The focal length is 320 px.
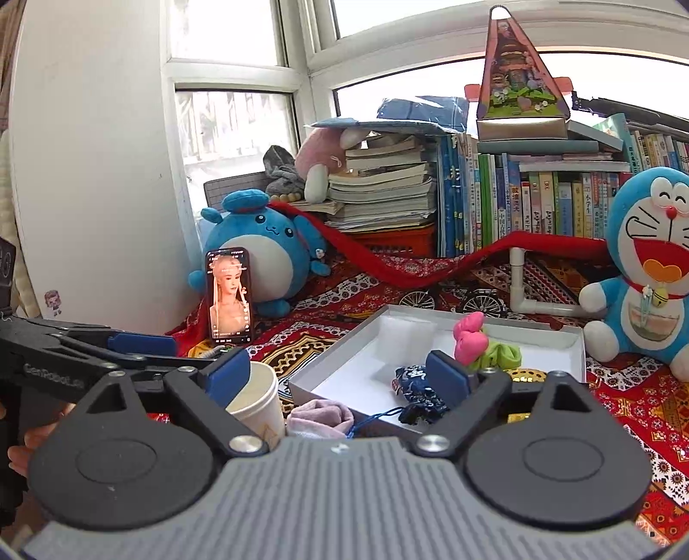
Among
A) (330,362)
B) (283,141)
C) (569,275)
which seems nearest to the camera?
(330,362)

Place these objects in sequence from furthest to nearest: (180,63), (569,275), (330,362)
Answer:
(180,63) > (569,275) > (330,362)

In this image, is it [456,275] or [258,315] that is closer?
[456,275]

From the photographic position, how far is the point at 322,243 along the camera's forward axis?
59.4 cm

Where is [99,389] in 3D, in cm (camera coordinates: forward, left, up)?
(6.6, 6.7, -3.2)

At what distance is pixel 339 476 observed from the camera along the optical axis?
47 mm

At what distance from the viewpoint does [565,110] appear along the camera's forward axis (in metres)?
0.408

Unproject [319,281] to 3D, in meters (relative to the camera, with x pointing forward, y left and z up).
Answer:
(0.650, 0.043, -0.015)

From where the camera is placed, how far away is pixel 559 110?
16.33 inches

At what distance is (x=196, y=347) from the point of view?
492mm

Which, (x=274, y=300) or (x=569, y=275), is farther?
(x=274, y=300)

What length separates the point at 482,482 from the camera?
0.042 metres

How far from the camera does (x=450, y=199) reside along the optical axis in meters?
0.507

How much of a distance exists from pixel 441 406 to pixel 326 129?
20.64 inches

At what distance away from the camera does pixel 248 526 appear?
0.113 feet

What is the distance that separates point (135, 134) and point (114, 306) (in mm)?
303

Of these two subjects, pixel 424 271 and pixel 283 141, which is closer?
pixel 424 271

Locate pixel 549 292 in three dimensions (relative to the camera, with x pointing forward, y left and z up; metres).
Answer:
(0.457, -0.351, -0.030)

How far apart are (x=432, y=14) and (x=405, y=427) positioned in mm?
825

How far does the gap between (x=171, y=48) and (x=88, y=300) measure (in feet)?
1.707

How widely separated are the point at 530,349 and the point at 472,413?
14.57 inches

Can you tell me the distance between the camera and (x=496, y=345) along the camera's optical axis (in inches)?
12.12

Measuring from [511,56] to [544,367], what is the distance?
0.542 meters
